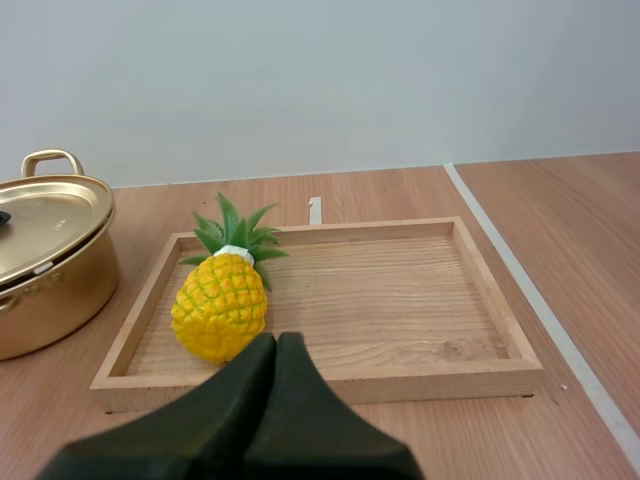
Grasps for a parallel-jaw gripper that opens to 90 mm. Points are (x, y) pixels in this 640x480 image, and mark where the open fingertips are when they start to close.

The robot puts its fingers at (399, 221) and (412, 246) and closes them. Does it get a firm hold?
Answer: Yes

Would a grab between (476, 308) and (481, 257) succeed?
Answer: No

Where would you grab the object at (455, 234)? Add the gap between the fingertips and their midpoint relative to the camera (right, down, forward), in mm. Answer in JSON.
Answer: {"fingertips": [[462, 288], [502, 285]], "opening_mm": 29, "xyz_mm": [118, 32, 284]}

